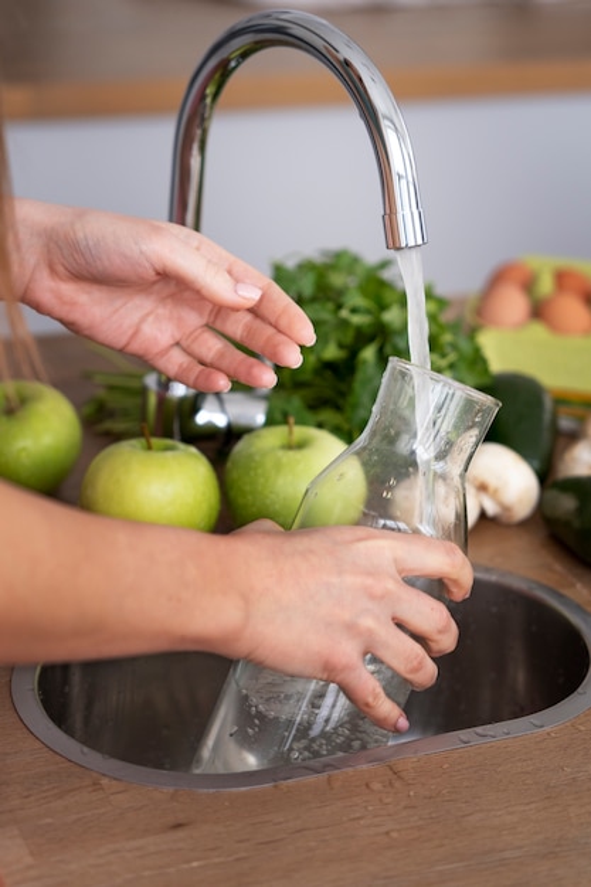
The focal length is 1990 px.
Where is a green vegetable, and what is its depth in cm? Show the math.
Position in the image: (360, 340)
Opposite edges: (278, 369), (459, 320)
Span in pixels = √((459 - 278)² + (369 - 320)²) = 188 px
Physical span ≈ 12.9 cm
Distance from the camera = focal length × physical span / span in pixels = 1990 × 12.9 / 188 = 136.5 cm
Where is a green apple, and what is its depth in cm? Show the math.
Position in the image: (153, 483)
Opposite edges: (84, 475), (220, 495)
Span in pixels = √((220 - 84)² + (495 - 475)²) = 137 px
Physical span ≈ 8.3 cm
Distance from the camera = focal length × physical span / span in pixels = 1990 × 8.3 / 137 = 120.6 cm
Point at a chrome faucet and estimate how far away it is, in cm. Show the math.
Position in the image: (187, 184)
Opposite edges: (187, 439), (328, 23)
Span in pixels = √((328 - 187)² + (439 - 23)²) = 439 px
Physical span ≈ 26.6 cm
Distance from the camera = focal length × physical span / span in pixels = 1990 × 26.6 / 439 = 120.6 cm
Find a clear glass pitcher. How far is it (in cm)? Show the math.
Position in the image: (373, 496)
Opposite edges: (257, 768), (449, 380)
Span in pixels = √((449 - 257)² + (768 - 380)²) = 433 px
Physical span ≈ 24.0 cm
Distance from the camera = focal length × physical span / span in pixels = 1990 × 24.0 / 433 = 110.3 cm
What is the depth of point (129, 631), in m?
0.942
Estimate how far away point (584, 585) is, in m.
1.236
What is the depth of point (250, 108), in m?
2.203
